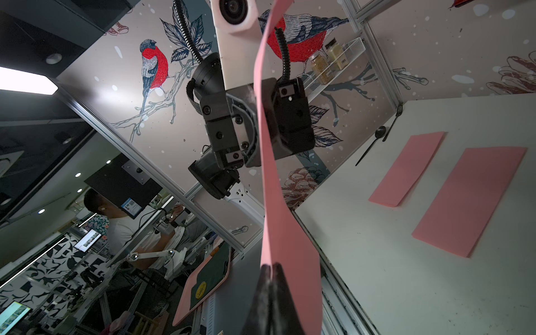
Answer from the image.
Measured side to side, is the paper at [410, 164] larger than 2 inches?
yes
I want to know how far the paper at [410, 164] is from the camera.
24.2 inches
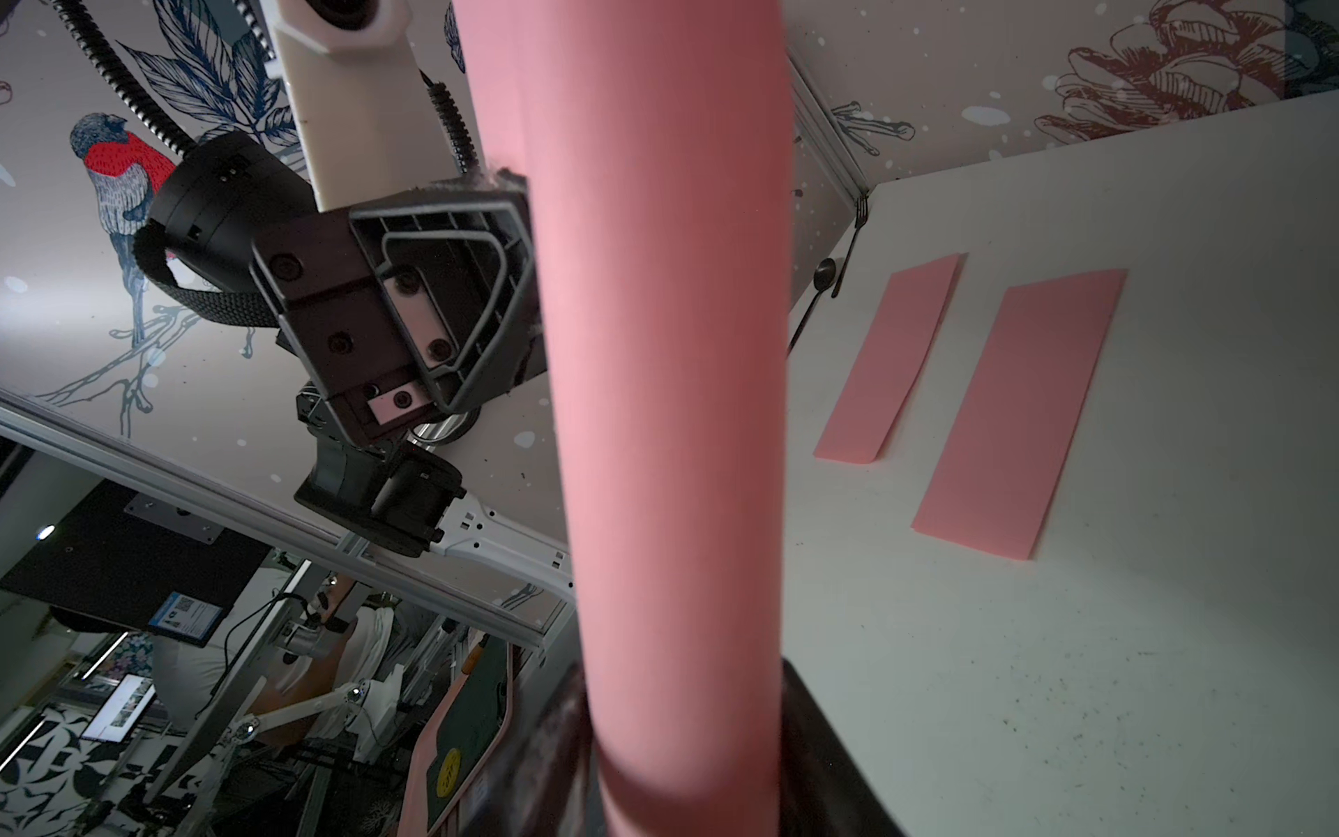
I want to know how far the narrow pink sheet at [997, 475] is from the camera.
17.7 inches
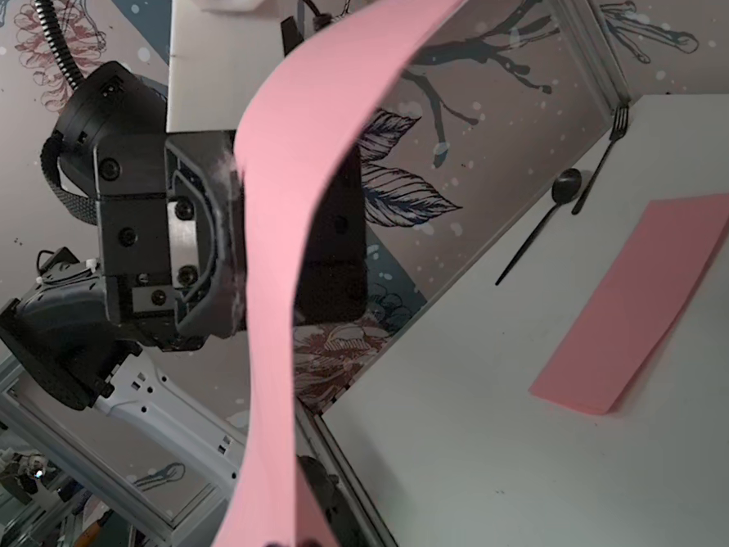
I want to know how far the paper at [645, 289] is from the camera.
24.5 inches
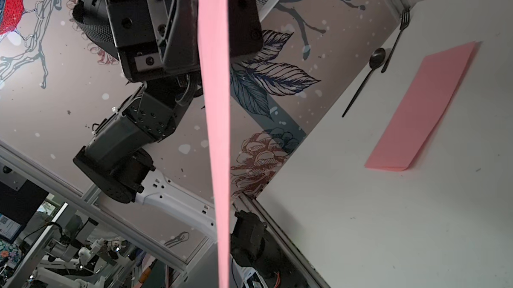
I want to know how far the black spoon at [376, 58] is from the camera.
30.8 inches
